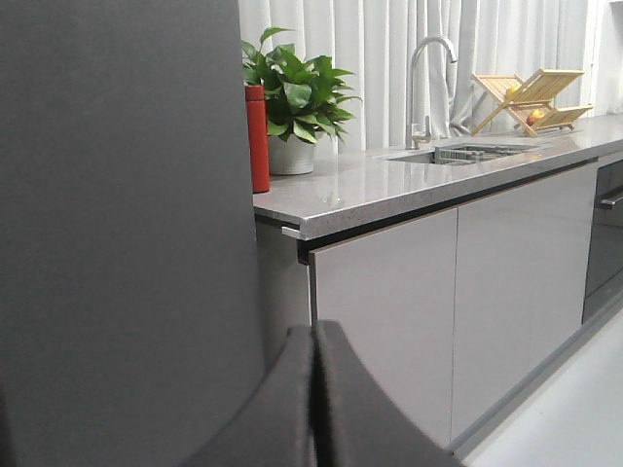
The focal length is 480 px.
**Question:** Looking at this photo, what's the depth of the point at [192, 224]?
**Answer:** 703 mm

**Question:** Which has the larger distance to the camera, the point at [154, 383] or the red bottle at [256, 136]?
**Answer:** the red bottle at [256, 136]

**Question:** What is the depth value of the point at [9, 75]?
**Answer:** 502 mm

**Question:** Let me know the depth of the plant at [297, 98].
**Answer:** 1162 mm

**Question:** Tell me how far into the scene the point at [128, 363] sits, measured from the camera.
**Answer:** 656 mm

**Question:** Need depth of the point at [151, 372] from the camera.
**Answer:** 684 mm

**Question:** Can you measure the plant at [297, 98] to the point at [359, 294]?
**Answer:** 518 mm

